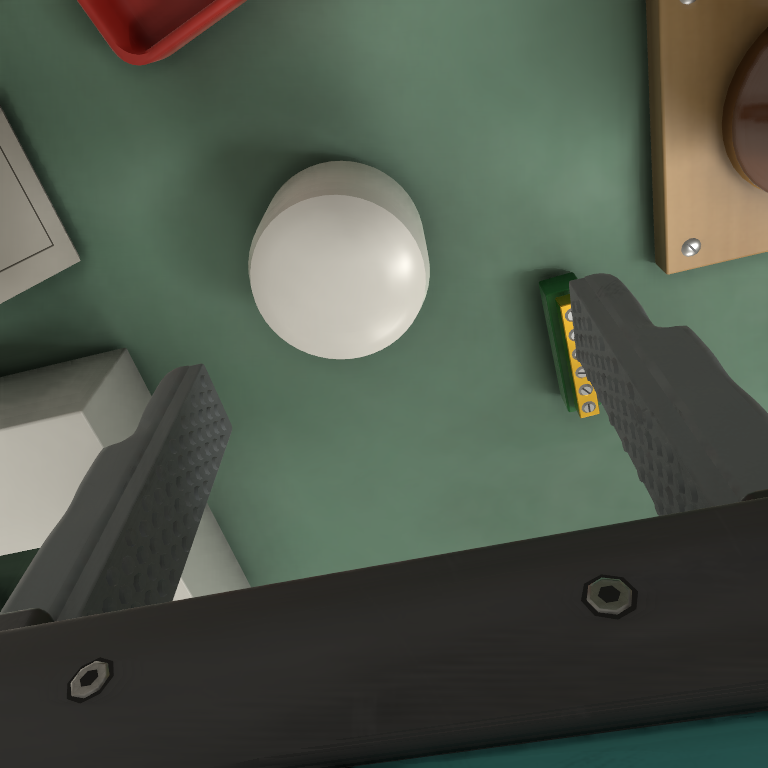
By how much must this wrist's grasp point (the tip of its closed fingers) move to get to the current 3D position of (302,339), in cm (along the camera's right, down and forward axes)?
(-2.8, -0.9, 5.9)

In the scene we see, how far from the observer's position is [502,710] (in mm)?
51

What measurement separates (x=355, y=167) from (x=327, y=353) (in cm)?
6.3

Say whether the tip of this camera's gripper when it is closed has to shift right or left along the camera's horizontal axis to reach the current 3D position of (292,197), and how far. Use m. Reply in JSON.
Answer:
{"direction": "left", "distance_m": 0.029}

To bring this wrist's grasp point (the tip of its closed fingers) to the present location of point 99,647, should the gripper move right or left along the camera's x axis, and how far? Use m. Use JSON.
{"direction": "left", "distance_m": 0.031}

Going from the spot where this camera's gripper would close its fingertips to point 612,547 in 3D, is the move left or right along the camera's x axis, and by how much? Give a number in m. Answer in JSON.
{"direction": "right", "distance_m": 0.021}

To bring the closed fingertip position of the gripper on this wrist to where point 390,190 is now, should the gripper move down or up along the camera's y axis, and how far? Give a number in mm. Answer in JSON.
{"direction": "up", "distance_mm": 57}

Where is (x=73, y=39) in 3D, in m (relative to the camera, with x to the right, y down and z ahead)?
(-0.100, -0.111, 0.207)

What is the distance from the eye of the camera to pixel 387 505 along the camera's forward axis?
0.312 meters

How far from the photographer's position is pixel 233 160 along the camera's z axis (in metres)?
0.227

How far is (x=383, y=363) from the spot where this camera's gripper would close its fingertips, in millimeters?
118

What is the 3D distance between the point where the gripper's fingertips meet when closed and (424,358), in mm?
118

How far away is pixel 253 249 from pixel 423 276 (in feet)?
0.177

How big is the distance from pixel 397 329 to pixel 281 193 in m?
0.059

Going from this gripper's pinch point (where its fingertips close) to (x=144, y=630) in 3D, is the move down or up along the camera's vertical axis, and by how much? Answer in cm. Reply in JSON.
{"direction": "down", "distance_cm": 3.2}

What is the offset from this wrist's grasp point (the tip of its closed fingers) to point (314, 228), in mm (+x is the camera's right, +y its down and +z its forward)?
(-22, -41, 40)

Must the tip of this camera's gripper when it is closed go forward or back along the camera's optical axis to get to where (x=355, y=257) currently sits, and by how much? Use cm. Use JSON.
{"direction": "forward", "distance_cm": 4.4}

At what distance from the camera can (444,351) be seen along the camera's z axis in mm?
268

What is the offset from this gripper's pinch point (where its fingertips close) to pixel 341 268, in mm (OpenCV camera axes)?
(-14, -30, 46)

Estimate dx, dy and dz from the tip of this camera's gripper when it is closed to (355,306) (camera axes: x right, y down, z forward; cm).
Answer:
(-1.0, -1.9, 5.3)
